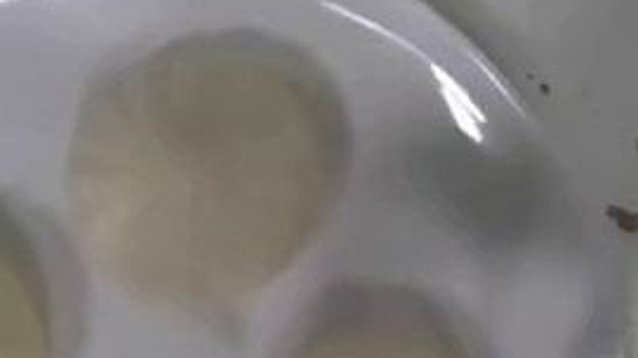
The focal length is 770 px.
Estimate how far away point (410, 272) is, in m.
0.275
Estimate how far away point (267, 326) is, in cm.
26.8
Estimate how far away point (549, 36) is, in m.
0.289
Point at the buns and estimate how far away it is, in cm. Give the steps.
Location: (205, 161)
Edges: (116, 271), (294, 49)
Size in the image = √((294 − 116)² + (271 − 49)²) = 285 px
Real size ≈ 9.5 cm
Distance from the camera = focal length × real size / size in the image = 770 × 9.5 / 285 = 25.7 cm
